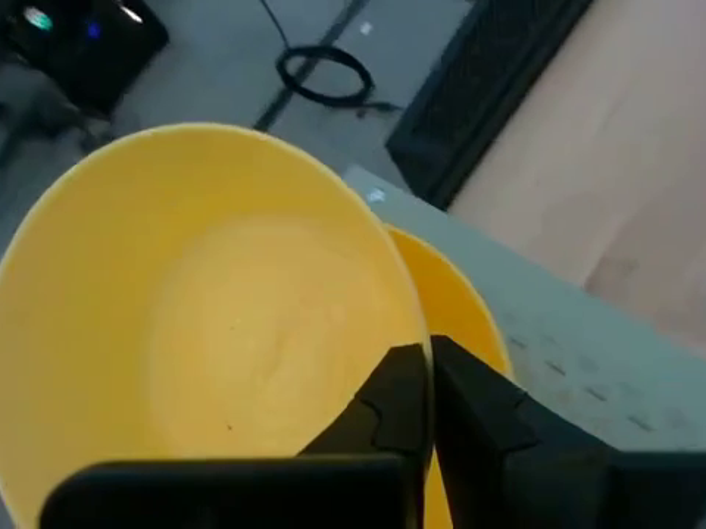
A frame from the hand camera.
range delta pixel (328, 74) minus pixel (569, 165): 135.3 cm
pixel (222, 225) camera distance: 14.1 cm
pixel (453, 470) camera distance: 8.0 cm
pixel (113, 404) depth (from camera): 14.2 cm
